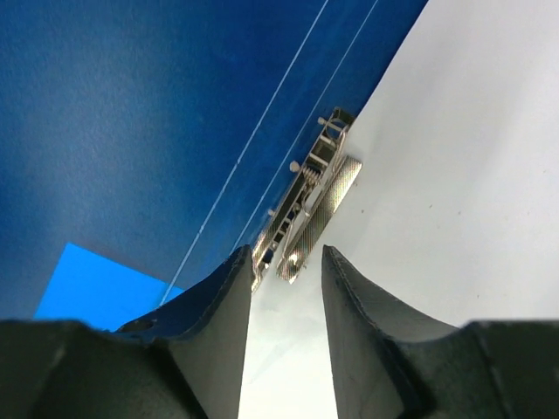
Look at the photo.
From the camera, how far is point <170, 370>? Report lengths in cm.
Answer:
5.0 centimeters
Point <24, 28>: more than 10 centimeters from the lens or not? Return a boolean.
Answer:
true
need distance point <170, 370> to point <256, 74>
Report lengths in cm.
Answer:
14.4 centimeters
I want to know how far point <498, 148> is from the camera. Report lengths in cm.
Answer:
18.2 centimeters
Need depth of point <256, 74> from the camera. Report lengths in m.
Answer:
0.169 meters
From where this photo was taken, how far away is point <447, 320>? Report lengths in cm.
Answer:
20.8 centimeters
